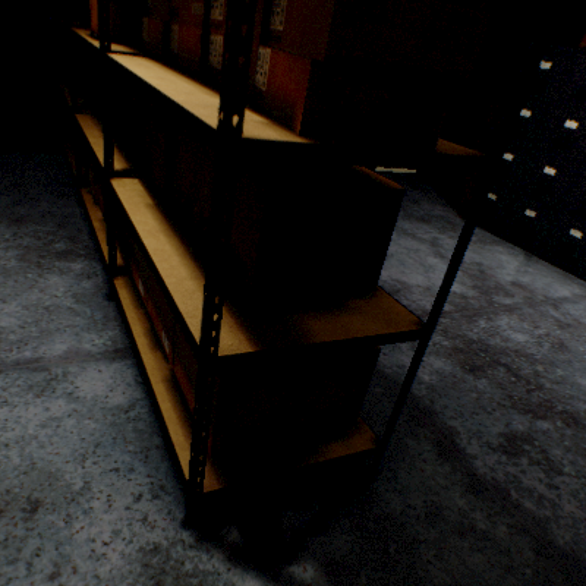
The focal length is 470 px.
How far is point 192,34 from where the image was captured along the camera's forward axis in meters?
1.54

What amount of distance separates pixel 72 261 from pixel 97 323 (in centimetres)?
59

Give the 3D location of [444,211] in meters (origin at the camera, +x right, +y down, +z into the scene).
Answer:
(1.37, -0.71, 4.42)

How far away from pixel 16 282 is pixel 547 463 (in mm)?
2255

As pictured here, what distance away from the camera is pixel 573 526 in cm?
138

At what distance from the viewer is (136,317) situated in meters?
1.77

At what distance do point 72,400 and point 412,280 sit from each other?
2.04 metres

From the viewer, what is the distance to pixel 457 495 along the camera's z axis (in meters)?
1.41

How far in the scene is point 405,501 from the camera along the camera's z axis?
1351 millimetres

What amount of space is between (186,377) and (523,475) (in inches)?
45.7

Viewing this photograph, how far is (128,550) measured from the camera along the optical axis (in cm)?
106

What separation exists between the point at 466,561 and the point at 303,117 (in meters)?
1.17

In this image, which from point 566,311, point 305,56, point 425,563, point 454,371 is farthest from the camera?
point 566,311

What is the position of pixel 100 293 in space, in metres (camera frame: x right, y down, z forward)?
(-0.87, 0.01, 2.10)

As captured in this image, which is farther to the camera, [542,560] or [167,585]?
[542,560]

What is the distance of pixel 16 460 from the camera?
1.23m

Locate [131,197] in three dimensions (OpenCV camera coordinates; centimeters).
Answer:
(-58, -33, 168)

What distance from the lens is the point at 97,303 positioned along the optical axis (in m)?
2.02

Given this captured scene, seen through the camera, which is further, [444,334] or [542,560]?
[444,334]

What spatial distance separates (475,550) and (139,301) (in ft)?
4.78

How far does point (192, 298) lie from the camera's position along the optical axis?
112 centimetres

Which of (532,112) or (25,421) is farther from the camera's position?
(532,112)

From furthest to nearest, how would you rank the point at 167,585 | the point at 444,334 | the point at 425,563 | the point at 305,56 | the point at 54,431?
the point at 444,334 → the point at 54,431 → the point at 425,563 → the point at 167,585 → the point at 305,56
